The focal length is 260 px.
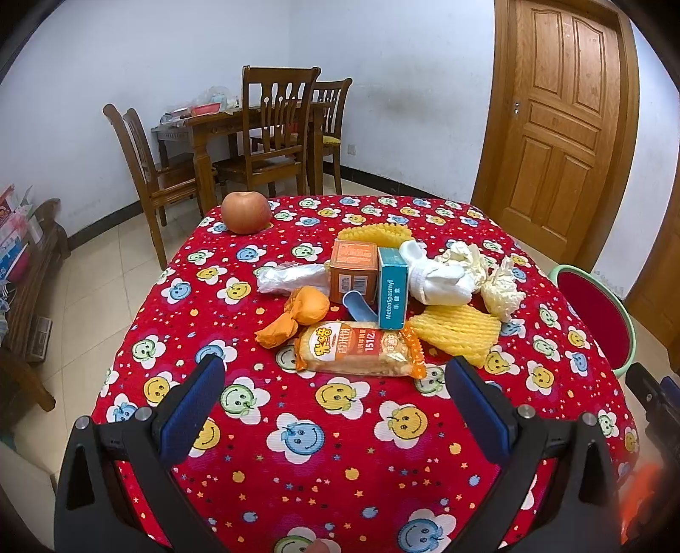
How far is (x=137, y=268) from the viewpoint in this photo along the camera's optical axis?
122.9 cm

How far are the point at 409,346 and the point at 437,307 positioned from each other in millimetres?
67

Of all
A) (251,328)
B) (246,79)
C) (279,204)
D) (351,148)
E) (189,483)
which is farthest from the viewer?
(351,148)

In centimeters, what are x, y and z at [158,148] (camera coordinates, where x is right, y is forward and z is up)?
(-151.1, 161.1, 112.6)

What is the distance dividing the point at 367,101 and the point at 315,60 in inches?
30.16

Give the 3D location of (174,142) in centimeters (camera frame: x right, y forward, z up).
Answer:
(-140.3, 169.1, 119.3)

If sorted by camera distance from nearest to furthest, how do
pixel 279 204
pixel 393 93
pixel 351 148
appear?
pixel 279 204 → pixel 393 93 → pixel 351 148

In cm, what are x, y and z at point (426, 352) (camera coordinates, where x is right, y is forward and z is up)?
(7.7, 20.9, -6.1)

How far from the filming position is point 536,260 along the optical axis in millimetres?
1394

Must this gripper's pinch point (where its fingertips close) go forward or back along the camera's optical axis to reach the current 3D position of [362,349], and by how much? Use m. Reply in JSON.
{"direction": "forward", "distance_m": 0.055}

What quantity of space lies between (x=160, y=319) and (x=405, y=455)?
25.6 centimetres

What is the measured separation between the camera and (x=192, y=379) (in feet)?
0.263

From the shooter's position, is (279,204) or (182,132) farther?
(182,132)

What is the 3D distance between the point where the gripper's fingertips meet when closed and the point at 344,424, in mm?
72

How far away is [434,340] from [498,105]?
168.1 centimetres

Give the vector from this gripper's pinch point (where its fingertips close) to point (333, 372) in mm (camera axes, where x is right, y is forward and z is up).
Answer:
(-3, 66, -37)

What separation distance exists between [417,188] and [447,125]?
0.561m

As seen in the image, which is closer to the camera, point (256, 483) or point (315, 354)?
point (256, 483)

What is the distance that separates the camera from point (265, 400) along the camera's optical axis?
0.174 m

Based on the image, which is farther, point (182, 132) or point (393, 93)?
point (393, 93)

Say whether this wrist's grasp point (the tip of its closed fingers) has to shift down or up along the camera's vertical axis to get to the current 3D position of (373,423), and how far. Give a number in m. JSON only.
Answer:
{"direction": "down", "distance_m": 0.064}

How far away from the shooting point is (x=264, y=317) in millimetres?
241

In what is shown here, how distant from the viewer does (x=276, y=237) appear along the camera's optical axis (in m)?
0.357

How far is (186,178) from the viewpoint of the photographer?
1.297 m

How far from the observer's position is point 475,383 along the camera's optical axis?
8.0 centimetres

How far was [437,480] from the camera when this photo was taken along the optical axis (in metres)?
0.125

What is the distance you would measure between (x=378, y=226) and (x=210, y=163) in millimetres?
1085
